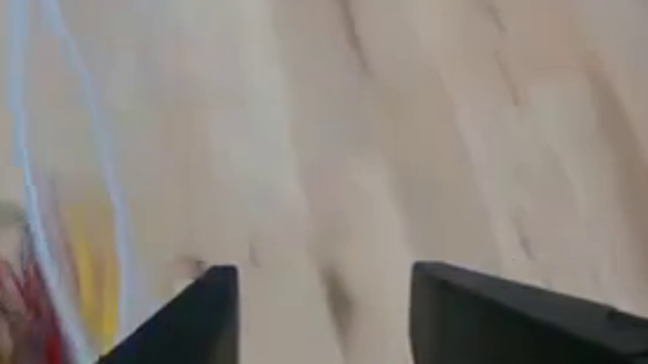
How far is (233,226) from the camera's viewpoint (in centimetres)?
36.9

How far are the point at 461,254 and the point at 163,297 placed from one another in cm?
14.4

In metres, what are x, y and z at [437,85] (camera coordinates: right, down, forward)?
(0.059, -0.052, 0.411)

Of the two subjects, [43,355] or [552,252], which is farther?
[552,252]

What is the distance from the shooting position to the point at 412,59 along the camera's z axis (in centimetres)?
41.6

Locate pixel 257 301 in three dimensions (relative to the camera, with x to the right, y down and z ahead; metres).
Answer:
(-0.032, 0.056, 0.355)

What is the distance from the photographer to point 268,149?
0.39 metres

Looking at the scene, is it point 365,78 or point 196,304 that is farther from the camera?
point 365,78

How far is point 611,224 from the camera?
1.271ft

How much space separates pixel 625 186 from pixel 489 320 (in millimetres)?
337

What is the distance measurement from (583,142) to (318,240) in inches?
5.86

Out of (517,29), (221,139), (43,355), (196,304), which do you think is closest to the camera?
(196,304)

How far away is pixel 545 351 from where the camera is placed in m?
0.08

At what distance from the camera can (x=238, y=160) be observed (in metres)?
0.38

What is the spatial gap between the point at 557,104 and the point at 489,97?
36 millimetres

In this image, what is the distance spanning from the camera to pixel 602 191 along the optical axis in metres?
0.40

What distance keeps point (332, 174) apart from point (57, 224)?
13.8 centimetres

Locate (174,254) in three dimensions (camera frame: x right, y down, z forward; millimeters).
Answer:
(-72, 35, 360)

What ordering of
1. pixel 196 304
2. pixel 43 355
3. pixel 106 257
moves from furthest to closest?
pixel 106 257 → pixel 43 355 → pixel 196 304

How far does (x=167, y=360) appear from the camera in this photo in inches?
2.94

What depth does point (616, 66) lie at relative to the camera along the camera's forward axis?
426mm

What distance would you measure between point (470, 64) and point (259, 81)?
0.12 meters
